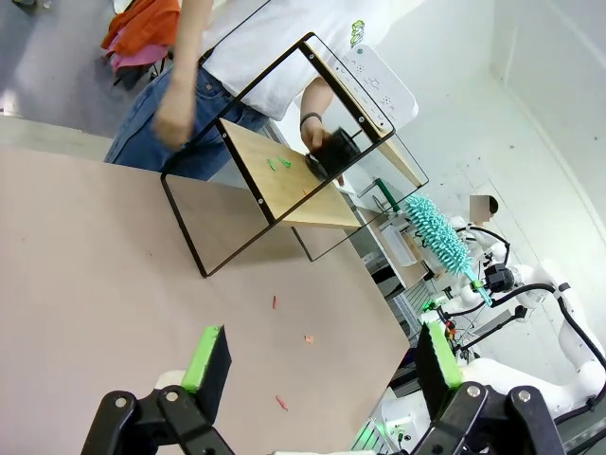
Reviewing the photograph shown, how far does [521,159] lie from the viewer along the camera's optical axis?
9.192 feet

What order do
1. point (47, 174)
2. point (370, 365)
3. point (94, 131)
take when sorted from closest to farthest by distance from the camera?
1. point (47, 174)
2. point (370, 365)
3. point (94, 131)

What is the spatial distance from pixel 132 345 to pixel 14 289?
0.160 m

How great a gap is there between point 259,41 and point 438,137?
3034 mm

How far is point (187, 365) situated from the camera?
41.5 cm

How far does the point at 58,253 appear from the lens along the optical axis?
34.4cm

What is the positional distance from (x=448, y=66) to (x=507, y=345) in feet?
8.418

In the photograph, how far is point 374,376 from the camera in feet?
2.665

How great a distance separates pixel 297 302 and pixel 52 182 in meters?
0.536

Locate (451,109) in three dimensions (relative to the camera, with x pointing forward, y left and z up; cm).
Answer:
(316.8, -147.2, 141.8)

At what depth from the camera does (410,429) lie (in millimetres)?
938

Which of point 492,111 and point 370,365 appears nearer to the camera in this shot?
point 370,365

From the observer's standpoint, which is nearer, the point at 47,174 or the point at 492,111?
the point at 47,174

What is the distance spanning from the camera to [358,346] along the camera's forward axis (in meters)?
0.843

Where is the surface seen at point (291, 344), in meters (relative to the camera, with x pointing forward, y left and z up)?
(0.625, 0.035, -0.186)

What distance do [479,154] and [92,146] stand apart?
10.764ft

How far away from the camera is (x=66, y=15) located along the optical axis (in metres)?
2.022

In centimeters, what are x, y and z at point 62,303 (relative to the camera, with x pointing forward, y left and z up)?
(31.5, 28.3, -6.6)

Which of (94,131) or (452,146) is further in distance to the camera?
(452,146)

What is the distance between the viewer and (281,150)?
0.653m

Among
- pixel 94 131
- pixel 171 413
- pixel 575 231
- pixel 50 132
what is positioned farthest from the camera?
pixel 575 231

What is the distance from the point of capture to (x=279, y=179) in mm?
559

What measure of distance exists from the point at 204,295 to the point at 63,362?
0.264 meters
